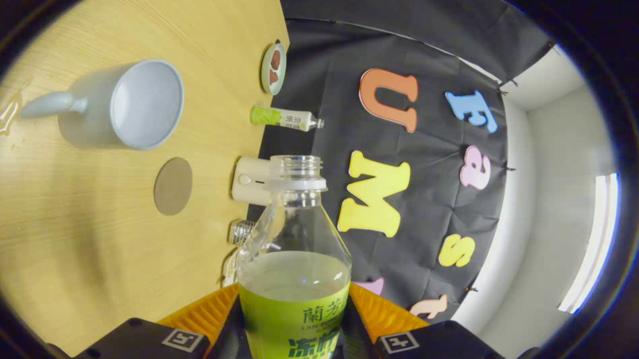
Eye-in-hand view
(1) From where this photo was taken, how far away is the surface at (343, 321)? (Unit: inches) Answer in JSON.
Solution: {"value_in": 4.0}
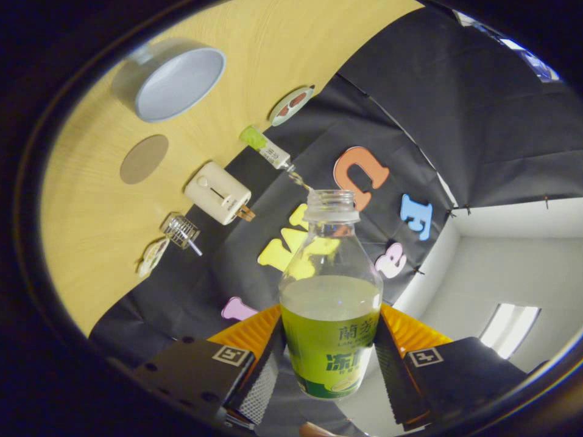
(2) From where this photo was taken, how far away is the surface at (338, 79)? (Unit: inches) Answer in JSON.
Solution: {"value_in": 28.0}
